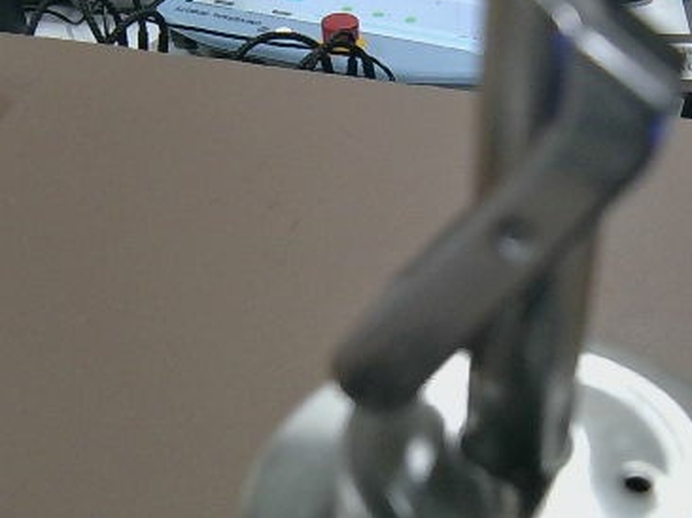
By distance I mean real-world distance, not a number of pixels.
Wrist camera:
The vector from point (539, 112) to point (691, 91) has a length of 45.6 cm.
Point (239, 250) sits 39.0 cm from the camera.
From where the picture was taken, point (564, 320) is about 16.6 cm away.
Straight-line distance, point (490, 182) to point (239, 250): 24.5 cm.
